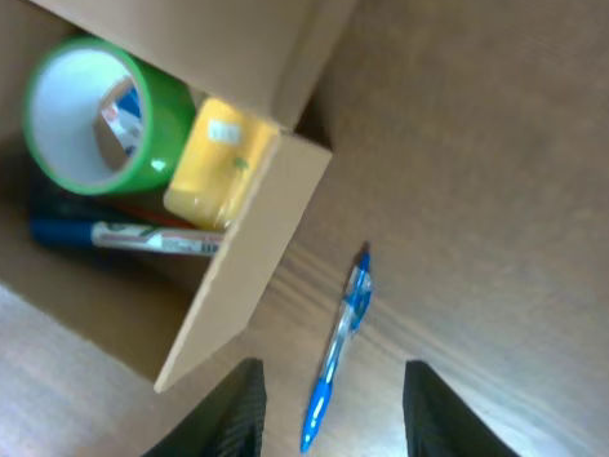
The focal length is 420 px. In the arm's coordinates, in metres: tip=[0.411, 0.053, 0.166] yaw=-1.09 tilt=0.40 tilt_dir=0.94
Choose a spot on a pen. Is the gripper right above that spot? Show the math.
Pen: pixel (358, 291)
Going straight down, the gripper lands at: (387, 258)
Gap right in the picture ≈ -0.018 m
Gap up in the picture ≈ -0.021 m
Picture right, in the arm's axes = (cos(yaw), sin(yaw)) = (cos(-1.09), sin(-1.09)) = (0.462, -0.887)
Picture up, in the arm's axes = (-sin(yaw), cos(yaw)) = (0.887, 0.462)
Move = gap right × picture right + gap up × picture up = -0.018 × (0.462, -0.887) + (-0.021) × (0.887, 0.462) = (-0.027, 0.006) m
Goal = tip + move = (0.411, 0.053) + (-0.027, 0.006) = (0.384, 0.059) m
Length of the move = √((-0.027)² + 0.006²) = 0.028 m
Lined up (within 0.02 m)? 0.028 ≥ 0.02, so no
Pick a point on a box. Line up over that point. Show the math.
Box: pixel (160, 309)
Going straight down, the gripper lands at: (387, 258)
Gap right in the picture ≈ -0.135 m
Gap up in the picture ≈ -0.032 m
Picture right, in the arm's axes = (cos(yaw), sin(yaw)) = (cos(-1.09), sin(-1.09)) = (0.462, -0.887)
Picture up, in the arm's axes = (-sin(yaw), cos(yaw)) = (0.887, 0.462)
Move = gap right × picture right + gap up × picture up = -0.135 × (0.462, -0.887) + (-0.032) × (0.887, 0.462) = (-0.091, 0.105) m
Goal = tip + move = (0.411, 0.053) + (-0.091, 0.105) = (0.320, 0.158) m
Length of the move = √((-0.091)² + 0.105²) = 0.139 m
Lined up before the move (within 0.02 m)? 0.139 ≥ 0.02, so no
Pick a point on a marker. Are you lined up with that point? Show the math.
Marker: pixel (71, 233)
Going straight down, the gripper lands at: (387, 258)
Gap right in the picture ≈ -0.191 m
Gap up in the picture ≈ 0.015 m
Picture right, in the arm's axes = (cos(yaw), sin(yaw)) = (cos(-1.09), sin(-1.09)) = (0.462, -0.887)
Picture up, in the arm's axes = (-sin(yaw), cos(yaw)) = (0.887, 0.462)
Move = gap right × picture right + gap up × picture up = -0.191 × (0.462, -0.887) + 0.015 × (0.887, 0.462) = (-0.075, 0.176) m
Goal = tip + move = (0.411, 0.053) + (-0.075, 0.176) = (0.336, 0.229) m
Length of the move = √((-0.075)² + 0.176²) = 0.191 m
Lined up (within 0.02 m)? 0.191 ≥ 0.02, so no
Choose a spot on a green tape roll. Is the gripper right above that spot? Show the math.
Green tape roll: pixel (85, 67)
Going straight down, the gripper lands at: (387, 258)
Gap right in the picture ≈ -0.186 m
Gap up in the picture ≈ 0.117 m
Picture right, in the arm's axes = (cos(yaw), sin(yaw)) = (cos(-1.09), sin(-1.09)) = (0.462, -0.887)
Picture up, in the arm's axes = (-sin(yaw), cos(yaw)) = (0.887, 0.462)
Move = gap right × picture right + gap up × picture up = -0.186 × (0.462, -0.887) + 0.117 × (0.887, 0.462) = (0.018, 0.219) m
Goal = tip + move = (0.411, 0.053) + (0.018, 0.219) = (0.429, 0.272) m
Length of the move = √(0.018² + 0.219²) = 0.220 m
Lined up (within 0.02 m)? 0.220 ≥ 0.02, so no
